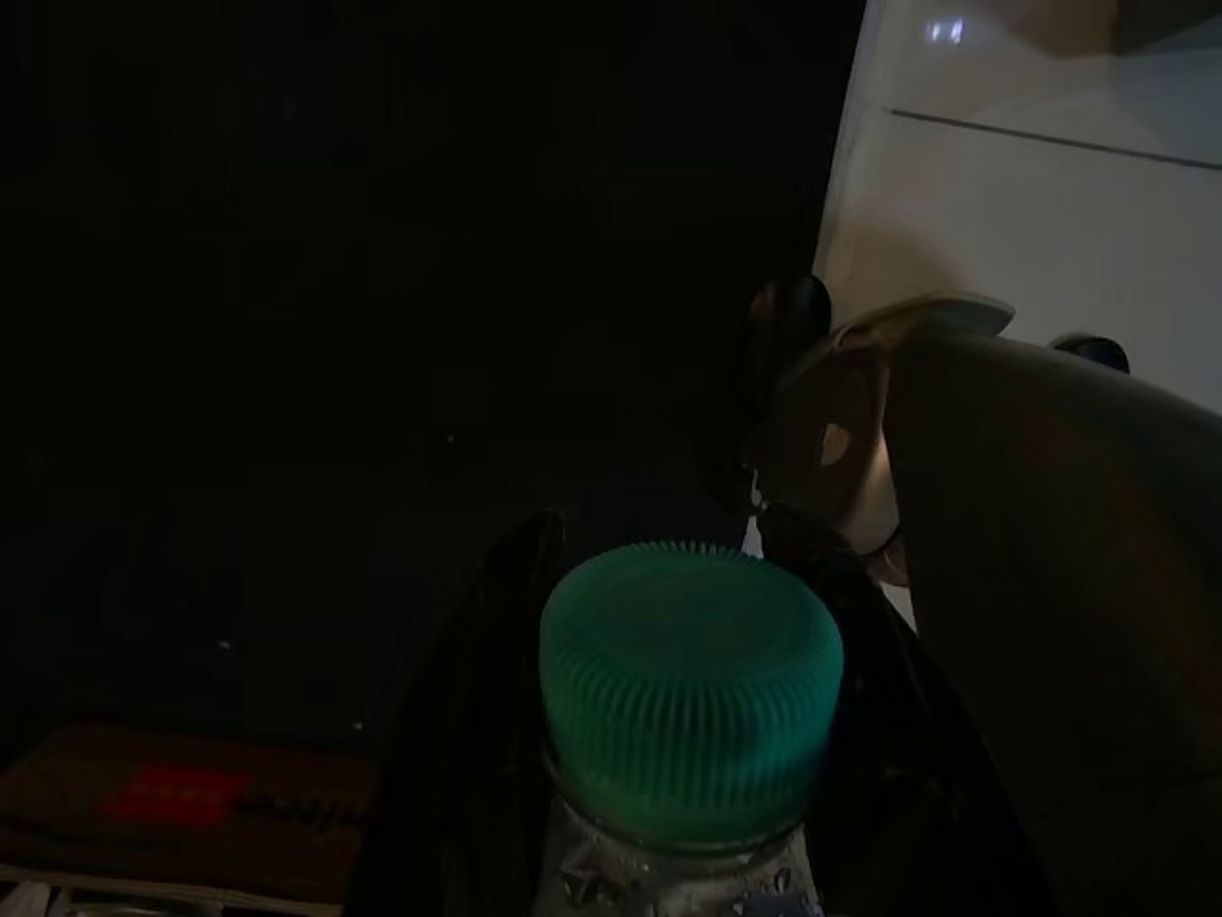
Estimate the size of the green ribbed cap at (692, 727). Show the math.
Actual size ~ 2.8 cm
Endpoints: (692, 545), (692, 845)
Size in pixels = 845 - 545 = 300 px
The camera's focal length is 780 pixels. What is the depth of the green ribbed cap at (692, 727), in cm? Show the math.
Depth = focal length * actual size / size in pixels = 780 * 2.8 / 300 = 7.3 cm
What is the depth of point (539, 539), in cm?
9.2
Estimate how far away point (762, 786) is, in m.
0.068
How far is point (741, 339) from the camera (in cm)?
62.5
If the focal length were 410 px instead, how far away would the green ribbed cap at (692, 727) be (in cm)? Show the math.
Depth = focal length * actual size / size in pixels = 410 * 2.8 / 300 = 3.8 cm
